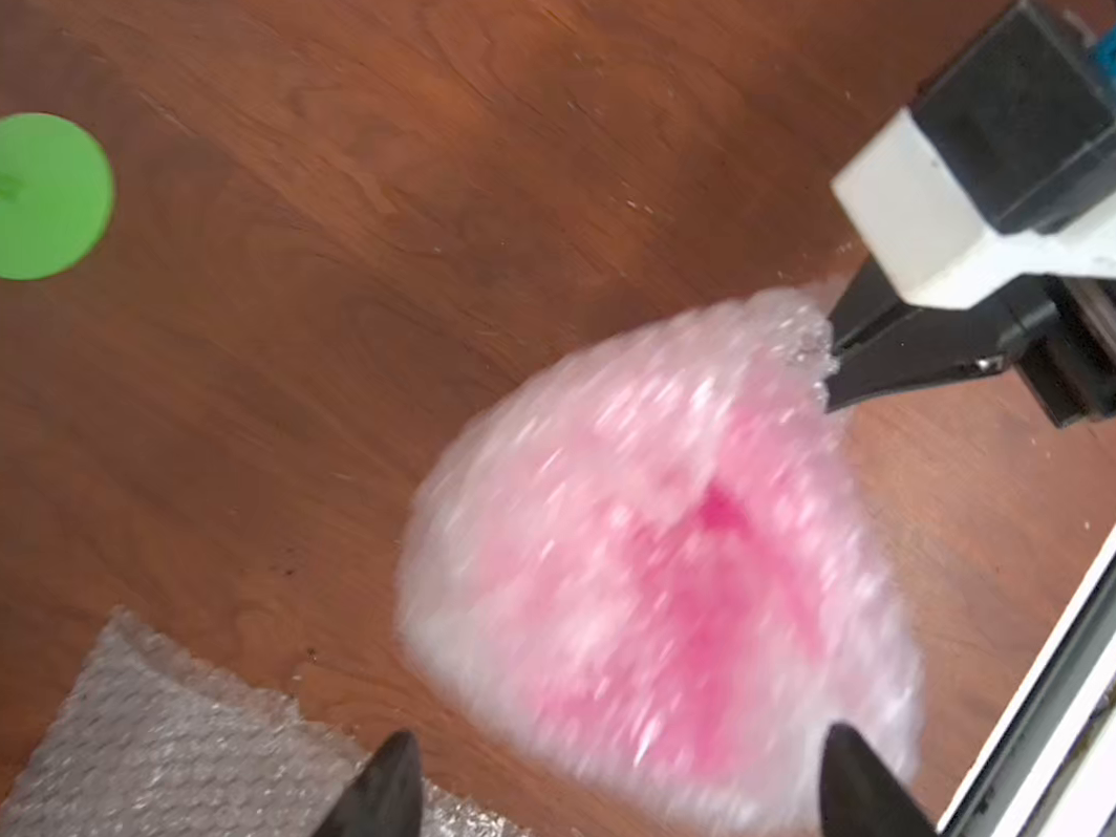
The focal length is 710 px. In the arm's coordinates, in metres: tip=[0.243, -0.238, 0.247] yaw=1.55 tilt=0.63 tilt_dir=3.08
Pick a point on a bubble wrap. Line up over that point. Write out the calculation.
Bubble wrap: pixel (177, 786)
Going straight down, the gripper lands at: (616, 548)
Gap right in the image ≈ -0.188 m
Gap up in the image ≈ -0.091 m
Image right, in the arm's axes = (cos(yaw), sin(yaw)) = (cos(1.55), sin(1.55)) = (0.021, 1.000)
Image up, in the arm's axes = (-sin(yaw), cos(yaw)) = (-1.000, 0.021)
Move = gap right × image right + gap up × image up = -0.188 × (0.021, 1.000) + (-0.091) × (-1.000, 0.021) = (0.087, -0.190) m
New position = tip + move = (0.243, -0.238) + (0.087, -0.190) = (0.330, -0.428) m
Distance to move = √(0.087² + (-0.190)²) = 0.209 m
Lined up to begin with (within 0.02 m)? 0.209 ≥ 0.02, so no
